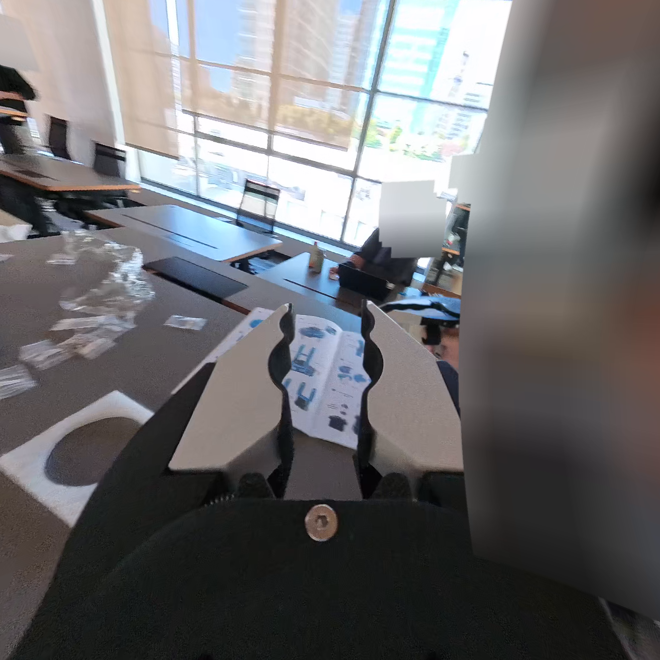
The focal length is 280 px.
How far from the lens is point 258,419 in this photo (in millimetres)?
74

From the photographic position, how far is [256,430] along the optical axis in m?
0.071

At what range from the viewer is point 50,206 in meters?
3.205

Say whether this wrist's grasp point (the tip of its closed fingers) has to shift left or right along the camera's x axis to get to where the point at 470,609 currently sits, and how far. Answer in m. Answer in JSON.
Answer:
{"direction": "right", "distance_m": 0.021}

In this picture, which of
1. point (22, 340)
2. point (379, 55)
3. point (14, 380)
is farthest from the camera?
point (379, 55)

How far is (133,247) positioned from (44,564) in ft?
2.344

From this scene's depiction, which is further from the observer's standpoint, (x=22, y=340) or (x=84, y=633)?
(x=22, y=340)

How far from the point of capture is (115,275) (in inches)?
22.31

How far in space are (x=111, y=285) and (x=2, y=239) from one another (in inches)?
45.93

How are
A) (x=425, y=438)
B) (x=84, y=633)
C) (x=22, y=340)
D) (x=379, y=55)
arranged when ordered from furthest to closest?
1. (x=379, y=55)
2. (x=22, y=340)
3. (x=425, y=438)
4. (x=84, y=633)

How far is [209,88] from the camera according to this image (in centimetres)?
354.1

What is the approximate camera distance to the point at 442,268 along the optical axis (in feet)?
9.394

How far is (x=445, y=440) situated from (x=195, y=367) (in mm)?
448

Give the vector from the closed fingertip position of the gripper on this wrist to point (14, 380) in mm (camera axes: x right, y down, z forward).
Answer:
(-410, 80, 208)

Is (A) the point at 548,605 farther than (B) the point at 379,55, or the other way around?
(B) the point at 379,55

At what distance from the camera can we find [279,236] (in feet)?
12.193

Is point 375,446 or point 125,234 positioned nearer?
point 375,446

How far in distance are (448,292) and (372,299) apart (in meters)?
1.409

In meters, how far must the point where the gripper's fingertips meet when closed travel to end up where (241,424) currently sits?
0.092

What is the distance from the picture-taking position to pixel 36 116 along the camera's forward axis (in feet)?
14.681

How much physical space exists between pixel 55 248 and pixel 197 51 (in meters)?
4.314

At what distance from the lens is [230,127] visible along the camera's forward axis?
366.8 centimetres

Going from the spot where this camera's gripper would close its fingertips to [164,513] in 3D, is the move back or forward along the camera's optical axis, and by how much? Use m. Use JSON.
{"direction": "back", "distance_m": 0.097}

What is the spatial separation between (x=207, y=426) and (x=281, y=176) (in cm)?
421.9

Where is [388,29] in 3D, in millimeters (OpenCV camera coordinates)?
(554, -2856, 2631)

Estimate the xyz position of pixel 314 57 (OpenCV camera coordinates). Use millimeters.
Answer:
(-168, -2925, 2969)

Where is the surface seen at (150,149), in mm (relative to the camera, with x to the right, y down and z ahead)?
(-2648, -2663, 4090)
